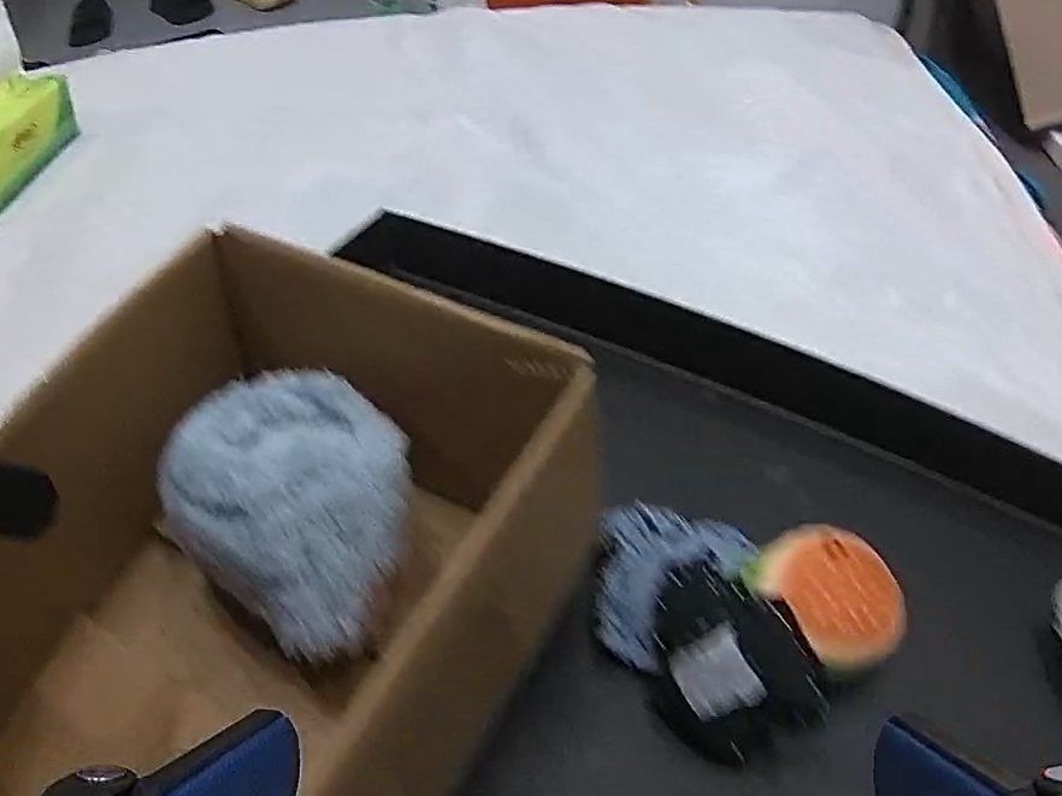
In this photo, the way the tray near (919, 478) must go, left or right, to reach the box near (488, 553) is left.
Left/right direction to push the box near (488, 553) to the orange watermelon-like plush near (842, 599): right.
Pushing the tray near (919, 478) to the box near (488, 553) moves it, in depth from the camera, closer
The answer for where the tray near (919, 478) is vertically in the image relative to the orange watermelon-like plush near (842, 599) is up.
